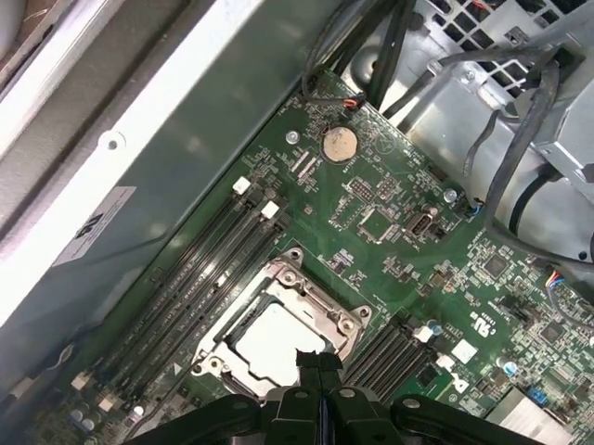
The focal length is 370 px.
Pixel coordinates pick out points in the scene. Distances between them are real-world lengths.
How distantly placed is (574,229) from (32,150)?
0.295 metres

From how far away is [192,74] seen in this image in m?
0.069

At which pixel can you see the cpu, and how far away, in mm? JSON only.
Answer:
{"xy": [274, 338], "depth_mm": 223}

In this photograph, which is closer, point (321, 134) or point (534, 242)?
point (321, 134)

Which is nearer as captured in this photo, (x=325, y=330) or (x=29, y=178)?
(x=29, y=178)

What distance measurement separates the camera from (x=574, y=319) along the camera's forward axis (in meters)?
0.224

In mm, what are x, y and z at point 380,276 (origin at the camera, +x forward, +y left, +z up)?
(229, -53, -30)

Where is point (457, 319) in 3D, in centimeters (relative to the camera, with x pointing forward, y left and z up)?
(23.3, -10.3, -5.8)

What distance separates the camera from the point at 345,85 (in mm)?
217

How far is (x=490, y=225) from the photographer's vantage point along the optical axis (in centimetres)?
20.7

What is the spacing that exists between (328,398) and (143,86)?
0.324ft

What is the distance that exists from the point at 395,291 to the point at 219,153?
13.5 centimetres

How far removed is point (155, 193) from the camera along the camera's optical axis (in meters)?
0.139

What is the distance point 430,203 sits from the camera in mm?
226

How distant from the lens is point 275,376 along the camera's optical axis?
0.742 ft

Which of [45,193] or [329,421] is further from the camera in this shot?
[329,421]

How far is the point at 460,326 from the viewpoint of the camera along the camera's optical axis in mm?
234

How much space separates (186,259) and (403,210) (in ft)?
0.445
